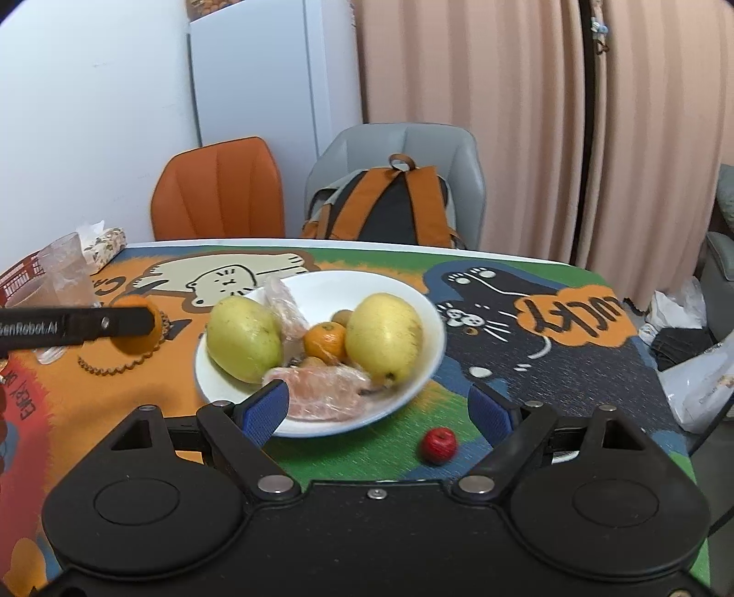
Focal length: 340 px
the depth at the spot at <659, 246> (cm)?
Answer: 127 cm
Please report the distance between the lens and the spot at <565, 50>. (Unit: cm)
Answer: 96 cm
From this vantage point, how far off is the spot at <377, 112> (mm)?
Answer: 1350 mm
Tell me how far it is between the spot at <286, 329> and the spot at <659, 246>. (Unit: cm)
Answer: 183 cm
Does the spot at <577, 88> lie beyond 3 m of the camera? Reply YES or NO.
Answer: NO
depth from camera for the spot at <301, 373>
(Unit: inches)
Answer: 9 in
